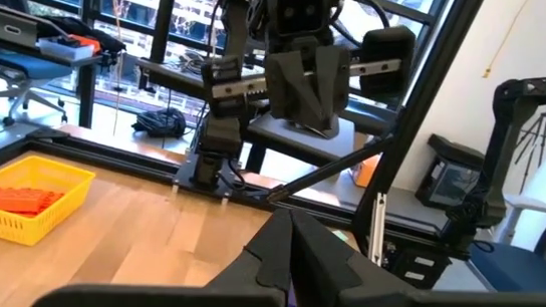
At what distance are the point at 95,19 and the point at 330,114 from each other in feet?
12.123

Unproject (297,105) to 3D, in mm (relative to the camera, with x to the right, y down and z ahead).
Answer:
(20, -40, 278)

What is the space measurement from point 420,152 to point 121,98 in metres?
3.089

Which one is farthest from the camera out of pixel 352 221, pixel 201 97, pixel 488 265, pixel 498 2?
pixel 498 2

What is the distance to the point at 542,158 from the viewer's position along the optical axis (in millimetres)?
3380

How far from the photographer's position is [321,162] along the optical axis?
3.422 ft

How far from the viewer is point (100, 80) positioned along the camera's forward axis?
3.161m

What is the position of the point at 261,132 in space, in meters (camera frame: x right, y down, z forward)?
(-0.039, -0.066, 1.058)

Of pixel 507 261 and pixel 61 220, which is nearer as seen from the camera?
pixel 61 220

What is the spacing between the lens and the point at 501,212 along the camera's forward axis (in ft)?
2.390

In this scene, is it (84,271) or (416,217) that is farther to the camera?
(416,217)

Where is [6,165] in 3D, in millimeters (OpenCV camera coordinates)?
(-503, 21, 586)

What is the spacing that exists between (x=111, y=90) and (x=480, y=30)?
3.395 metres

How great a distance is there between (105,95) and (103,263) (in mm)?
3182

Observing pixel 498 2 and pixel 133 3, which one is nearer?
pixel 498 2

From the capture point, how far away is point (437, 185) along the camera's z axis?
3.366m

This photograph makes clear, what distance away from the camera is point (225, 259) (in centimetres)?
54.1

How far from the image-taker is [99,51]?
2.083m

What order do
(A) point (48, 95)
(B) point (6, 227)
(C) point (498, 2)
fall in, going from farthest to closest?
(A) point (48, 95), (C) point (498, 2), (B) point (6, 227)

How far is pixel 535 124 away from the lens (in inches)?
131.60

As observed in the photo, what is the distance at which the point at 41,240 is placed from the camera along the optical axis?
1.488 ft

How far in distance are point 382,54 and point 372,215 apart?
499mm

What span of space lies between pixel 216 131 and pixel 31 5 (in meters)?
3.483
